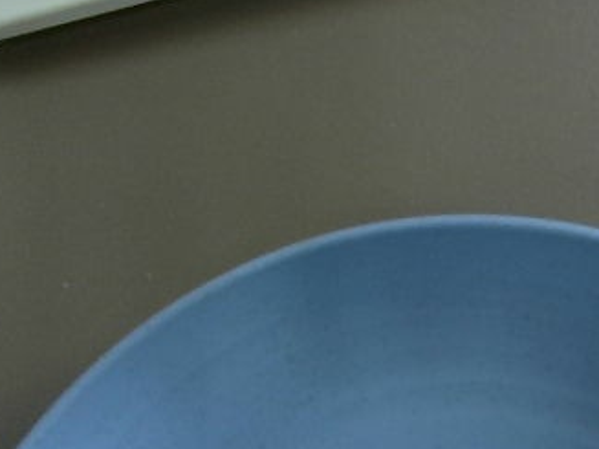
Ranking the spot at pixel [587, 220] and the spot at pixel [213, 145] by depth, the farther comes out as the spot at pixel [213, 145].
Measured point to point, the spot at pixel [425, 374] and the spot at pixel [187, 132] are 0.096 m apart.
The spot at pixel [171, 66] is farther from the camera than the spot at pixel [425, 374] by 0.057 m.
The range from the camera to the spot at pixel [577, 99] is 0.208 m.
Out of the spot at pixel [502, 409] and the spot at pixel [187, 132], closest to the camera is the spot at pixel [502, 409].
The 3D distance between the spot at pixel [502, 409] and the spot at pixel [213, 145] comes to 0.105 m.
